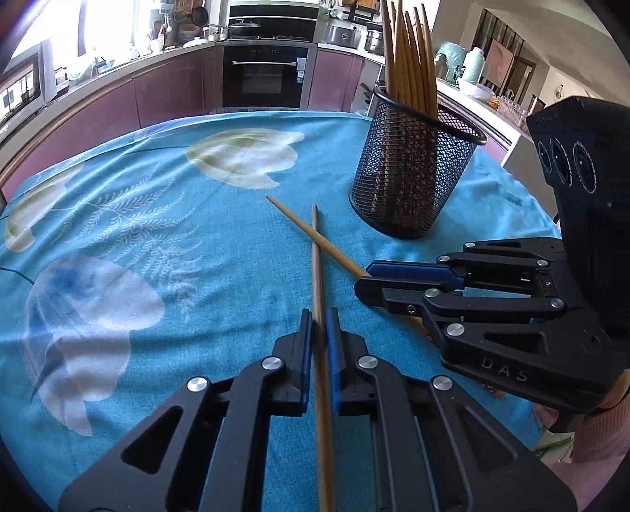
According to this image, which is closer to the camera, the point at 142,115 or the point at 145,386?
the point at 145,386

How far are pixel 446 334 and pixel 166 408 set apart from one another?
0.099 metres

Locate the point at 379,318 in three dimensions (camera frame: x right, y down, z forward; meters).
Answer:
(0.037, 0.038, 0.138)

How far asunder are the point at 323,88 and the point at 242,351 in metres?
2.411

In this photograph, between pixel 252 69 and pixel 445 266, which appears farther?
pixel 252 69

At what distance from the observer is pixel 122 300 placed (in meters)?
0.113

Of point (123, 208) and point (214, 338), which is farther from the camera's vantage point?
point (123, 208)

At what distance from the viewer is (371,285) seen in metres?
0.133

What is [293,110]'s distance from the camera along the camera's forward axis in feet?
6.742

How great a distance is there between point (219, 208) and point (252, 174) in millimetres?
52

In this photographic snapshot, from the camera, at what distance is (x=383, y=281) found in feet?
0.419

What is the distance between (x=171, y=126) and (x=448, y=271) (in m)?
0.334

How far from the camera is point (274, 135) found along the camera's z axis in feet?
0.850

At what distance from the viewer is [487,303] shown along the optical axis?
8.2cm

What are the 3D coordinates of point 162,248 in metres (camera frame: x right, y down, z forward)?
(-0.106, -0.004, 0.142)

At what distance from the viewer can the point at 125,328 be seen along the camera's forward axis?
0.335ft

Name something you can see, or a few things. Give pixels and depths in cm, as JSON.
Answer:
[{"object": "blue tabletop cloth", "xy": [157, 220], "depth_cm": 15.3}]

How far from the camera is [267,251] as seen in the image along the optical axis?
15.7 centimetres
